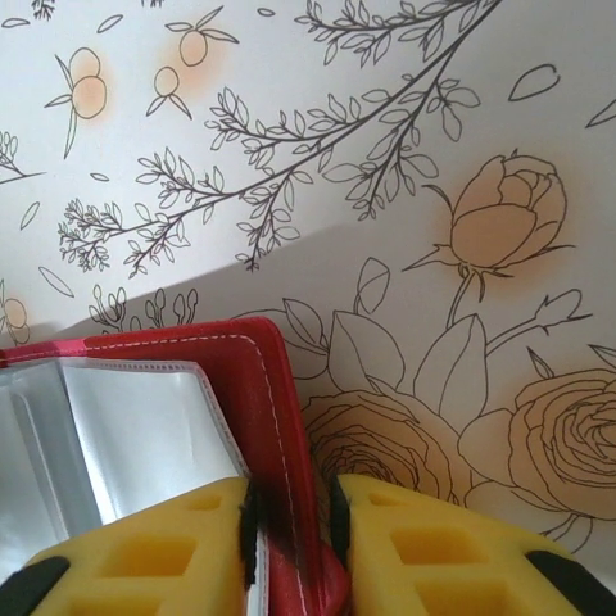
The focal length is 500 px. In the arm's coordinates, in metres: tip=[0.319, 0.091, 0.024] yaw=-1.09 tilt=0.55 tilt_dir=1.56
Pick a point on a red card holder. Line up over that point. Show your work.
Red card holder: at (240, 353)
Where the gripper would land: (297, 496)
Error right in the image ≈ -0.011 m
Error up in the image ≈ 0.026 m
Image right, in the arm's axes = (cos(yaw), sin(yaw)) = (cos(-1.09), sin(-1.09)) = (0.462, -0.887)
Image up, in the arm's axes = (-sin(yaw), cos(yaw)) = (0.887, 0.462)
Move = error right × image right + error up × image up = -0.011 × (0.462, -0.887) + 0.026 × (0.887, 0.462) = (0.018, 0.022) m
Target = tip + move = (0.319, 0.091) + (0.018, 0.022) = (0.337, 0.113) m
Length of the move = √(0.018² + 0.022²) = 0.028 m
Lined up before the move (within 0.02 m)? 0.028 ≥ 0.02, so no
